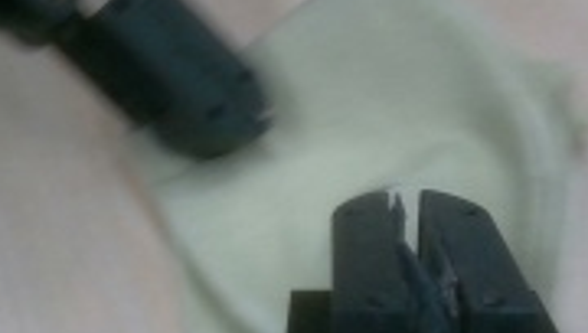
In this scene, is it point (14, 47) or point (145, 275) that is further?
point (14, 47)

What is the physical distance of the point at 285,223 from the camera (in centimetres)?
14.9

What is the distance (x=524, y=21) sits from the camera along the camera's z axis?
0.579ft

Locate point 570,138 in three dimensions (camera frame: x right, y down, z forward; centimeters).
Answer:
(6.2, -0.6, 15.6)

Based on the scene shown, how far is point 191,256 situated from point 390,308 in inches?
3.65

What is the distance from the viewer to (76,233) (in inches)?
6.80

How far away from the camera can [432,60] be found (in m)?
0.168

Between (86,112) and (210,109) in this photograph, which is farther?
(86,112)

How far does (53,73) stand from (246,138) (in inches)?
2.88

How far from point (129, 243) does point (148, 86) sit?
0.041 m

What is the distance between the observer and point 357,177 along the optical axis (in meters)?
0.152

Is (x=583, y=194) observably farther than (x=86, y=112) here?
No

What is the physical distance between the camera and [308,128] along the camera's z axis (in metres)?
0.167

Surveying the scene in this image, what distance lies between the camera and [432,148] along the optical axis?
0.500ft

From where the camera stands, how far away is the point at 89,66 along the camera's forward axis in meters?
0.149

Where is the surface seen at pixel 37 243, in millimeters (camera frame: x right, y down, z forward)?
(-61, 19, 174)

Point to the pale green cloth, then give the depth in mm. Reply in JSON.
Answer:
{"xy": [416, 119], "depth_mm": 160}
